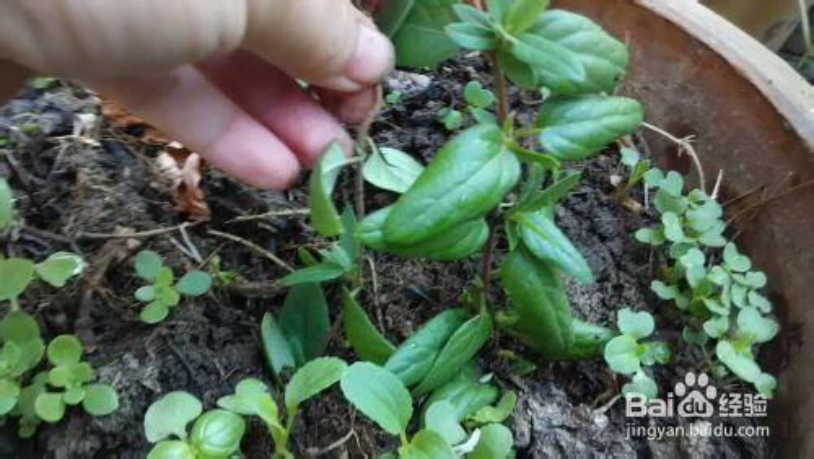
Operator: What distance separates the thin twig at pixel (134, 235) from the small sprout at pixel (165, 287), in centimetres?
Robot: 2.6 cm
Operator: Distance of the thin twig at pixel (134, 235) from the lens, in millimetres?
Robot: 327 mm
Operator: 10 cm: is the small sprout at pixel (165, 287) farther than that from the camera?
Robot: Yes
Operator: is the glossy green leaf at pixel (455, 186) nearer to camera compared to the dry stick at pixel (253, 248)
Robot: Yes
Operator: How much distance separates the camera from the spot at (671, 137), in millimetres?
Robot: 351 mm
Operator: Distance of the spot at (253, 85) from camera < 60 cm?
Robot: Yes
